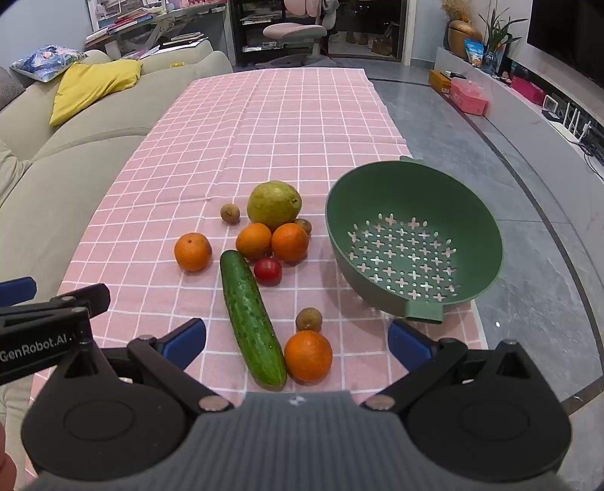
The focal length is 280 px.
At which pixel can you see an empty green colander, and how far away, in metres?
[415,212], 0.361 metres

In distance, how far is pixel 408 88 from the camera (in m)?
1.792

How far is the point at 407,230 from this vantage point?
1.200ft

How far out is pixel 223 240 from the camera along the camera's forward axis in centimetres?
36.9

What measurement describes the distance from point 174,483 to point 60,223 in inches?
24.21

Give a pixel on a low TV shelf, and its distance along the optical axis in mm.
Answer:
(513,118), 1238 mm

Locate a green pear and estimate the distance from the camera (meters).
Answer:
(275, 204), 0.326 meters

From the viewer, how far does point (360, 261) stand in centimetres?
33.8

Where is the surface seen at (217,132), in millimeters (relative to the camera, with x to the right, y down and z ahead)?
(-179, -268, 560)

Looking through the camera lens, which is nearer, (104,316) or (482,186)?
(104,316)

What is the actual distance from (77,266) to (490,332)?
0.997 m

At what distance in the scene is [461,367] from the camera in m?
0.075

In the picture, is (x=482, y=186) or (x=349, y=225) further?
(x=482, y=186)

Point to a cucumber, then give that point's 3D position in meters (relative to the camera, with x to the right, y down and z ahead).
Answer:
(251,319), at (-0.045, 0.061, 0.259)

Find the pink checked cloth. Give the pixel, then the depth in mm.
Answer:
(264, 113), 600 mm

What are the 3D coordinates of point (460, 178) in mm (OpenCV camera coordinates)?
(725, -340, 1089)

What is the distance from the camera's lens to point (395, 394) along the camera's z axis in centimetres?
6.0

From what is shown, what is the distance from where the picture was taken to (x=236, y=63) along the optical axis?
223.7 cm

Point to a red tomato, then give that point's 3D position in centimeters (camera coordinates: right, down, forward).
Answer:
(267, 271), at (-3.5, 1.8, 31.2)

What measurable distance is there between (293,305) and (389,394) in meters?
0.249

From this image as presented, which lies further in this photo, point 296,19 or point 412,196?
point 296,19

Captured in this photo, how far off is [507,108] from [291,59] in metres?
1.763

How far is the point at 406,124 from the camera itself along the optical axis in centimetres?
139.4
